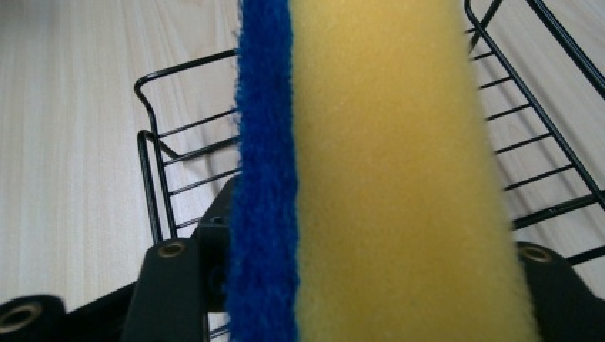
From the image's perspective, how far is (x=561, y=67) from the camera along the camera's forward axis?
19.9 centimetres

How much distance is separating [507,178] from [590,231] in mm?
47

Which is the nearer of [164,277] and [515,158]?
[164,277]

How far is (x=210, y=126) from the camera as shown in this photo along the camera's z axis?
0.687 feet

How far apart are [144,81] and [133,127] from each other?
2.72 inches

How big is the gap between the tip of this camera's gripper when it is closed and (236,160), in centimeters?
10.0

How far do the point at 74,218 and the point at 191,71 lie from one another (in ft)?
0.412

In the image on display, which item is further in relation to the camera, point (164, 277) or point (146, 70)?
point (146, 70)

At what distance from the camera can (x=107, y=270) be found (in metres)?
0.184

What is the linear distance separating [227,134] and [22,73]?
18.4 centimetres

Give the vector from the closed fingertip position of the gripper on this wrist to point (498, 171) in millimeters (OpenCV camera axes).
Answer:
(107, -6, 69)

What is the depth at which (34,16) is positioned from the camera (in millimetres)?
265

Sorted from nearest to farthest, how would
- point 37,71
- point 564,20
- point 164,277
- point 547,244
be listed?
point 164,277
point 547,244
point 564,20
point 37,71

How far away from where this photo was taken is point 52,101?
0.232m

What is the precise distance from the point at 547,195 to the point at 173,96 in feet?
0.803

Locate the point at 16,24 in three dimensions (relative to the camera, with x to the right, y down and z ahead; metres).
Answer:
(-0.243, -0.124, 0.264)

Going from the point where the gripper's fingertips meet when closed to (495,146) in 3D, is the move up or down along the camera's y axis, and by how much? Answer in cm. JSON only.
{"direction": "up", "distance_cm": 2.1}

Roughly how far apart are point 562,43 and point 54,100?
0.318 metres

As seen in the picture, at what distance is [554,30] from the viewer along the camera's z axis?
14.1 centimetres

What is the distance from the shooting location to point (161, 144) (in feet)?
0.604

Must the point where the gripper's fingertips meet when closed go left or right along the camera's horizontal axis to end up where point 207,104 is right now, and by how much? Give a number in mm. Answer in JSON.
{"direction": "left", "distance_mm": 74}

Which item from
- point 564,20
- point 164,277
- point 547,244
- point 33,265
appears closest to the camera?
point 164,277

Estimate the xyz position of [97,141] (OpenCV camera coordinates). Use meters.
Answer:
(-0.143, -0.020, 0.215)

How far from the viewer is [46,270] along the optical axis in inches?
7.40

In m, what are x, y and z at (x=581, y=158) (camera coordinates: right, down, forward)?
(0.162, -0.007, 0.179)

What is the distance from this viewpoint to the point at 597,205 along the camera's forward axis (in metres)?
0.170

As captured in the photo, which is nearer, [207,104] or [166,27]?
[207,104]
